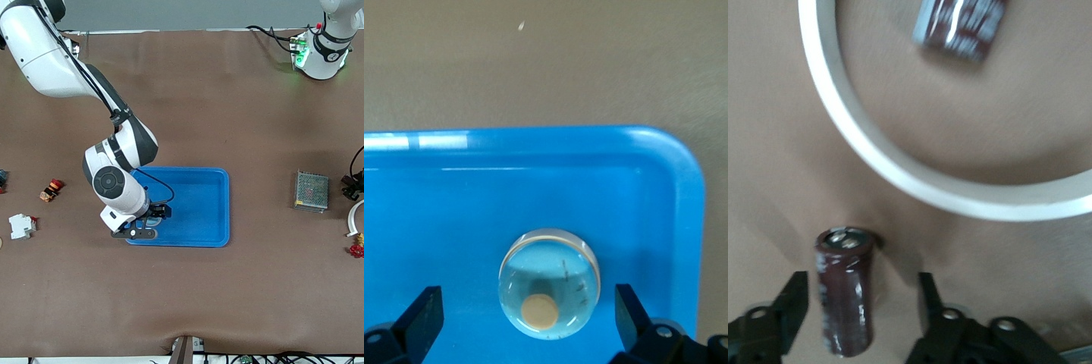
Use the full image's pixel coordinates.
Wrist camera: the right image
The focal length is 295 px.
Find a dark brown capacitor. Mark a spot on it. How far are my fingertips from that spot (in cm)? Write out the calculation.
Where the fingertips would meet: at (862, 296), depth ≈ 16.4 cm
Dark brown capacitor: at (844, 296), depth ≈ 14.4 cm
Ahead = object depth - fingertip depth = 14.4 - 16.4 = -2.0 cm
Right of the fingertips ≈ -0.7 cm
Down from the fingertips ≈ -0.8 cm
Distance = sqrt(ahead^2 + right^2 + down^2) = sqrt((-2.0)^2 + (-0.7)^2 + (-0.8)^2) = 2.3 cm
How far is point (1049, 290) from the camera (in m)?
0.148
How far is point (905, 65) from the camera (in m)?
0.130
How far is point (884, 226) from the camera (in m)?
0.155
